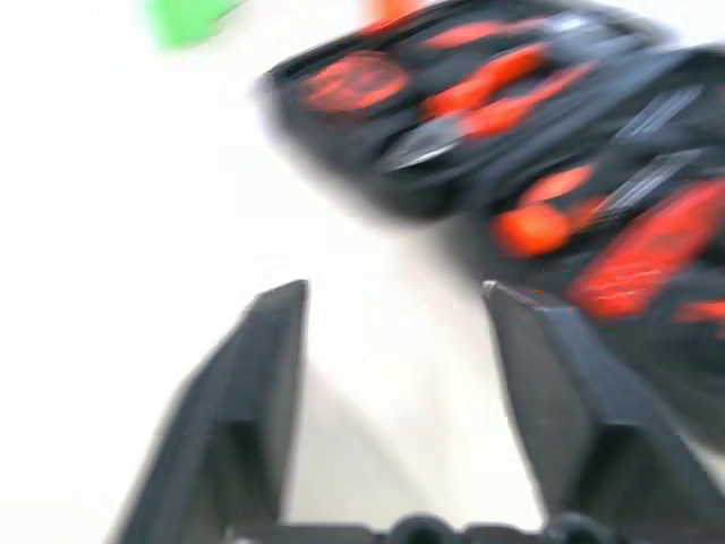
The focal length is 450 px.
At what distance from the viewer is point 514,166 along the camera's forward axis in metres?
0.193

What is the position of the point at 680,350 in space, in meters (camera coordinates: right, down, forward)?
(0.097, 0.024, 0.136)

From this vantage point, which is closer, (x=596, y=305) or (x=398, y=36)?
(x=596, y=305)

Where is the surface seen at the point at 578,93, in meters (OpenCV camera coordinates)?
(0.111, -0.093, 0.232)

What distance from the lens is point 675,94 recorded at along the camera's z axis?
0.245m

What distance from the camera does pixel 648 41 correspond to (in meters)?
0.276

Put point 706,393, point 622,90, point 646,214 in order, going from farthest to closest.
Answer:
point 622,90, point 646,214, point 706,393

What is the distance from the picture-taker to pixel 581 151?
0.207m

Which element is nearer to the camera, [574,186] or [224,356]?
[224,356]

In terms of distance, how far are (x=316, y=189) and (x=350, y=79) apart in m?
0.069

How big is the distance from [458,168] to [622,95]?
0.371ft

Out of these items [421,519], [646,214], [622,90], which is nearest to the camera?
[421,519]

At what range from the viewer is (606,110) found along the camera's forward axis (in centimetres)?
22.3

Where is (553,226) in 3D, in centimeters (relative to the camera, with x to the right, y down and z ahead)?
(7.5, -1.8, 17.7)

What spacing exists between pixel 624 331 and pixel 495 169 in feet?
0.276

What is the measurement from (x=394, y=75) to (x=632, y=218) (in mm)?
142

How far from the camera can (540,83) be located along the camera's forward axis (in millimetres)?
244

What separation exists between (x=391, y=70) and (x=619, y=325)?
0.590 ft

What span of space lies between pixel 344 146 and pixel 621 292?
12.9 cm

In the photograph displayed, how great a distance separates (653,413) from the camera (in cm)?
6.4

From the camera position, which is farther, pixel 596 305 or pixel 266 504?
pixel 596 305

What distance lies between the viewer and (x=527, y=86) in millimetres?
243

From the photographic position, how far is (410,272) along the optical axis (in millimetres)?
191
